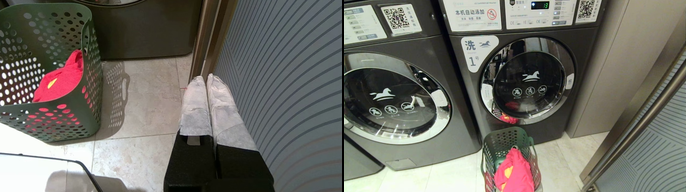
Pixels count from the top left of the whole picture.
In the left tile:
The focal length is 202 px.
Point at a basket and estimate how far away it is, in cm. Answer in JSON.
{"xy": [35, 39], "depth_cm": 74.7}
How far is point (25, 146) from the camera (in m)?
0.70
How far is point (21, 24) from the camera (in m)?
0.69
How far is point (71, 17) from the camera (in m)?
0.73
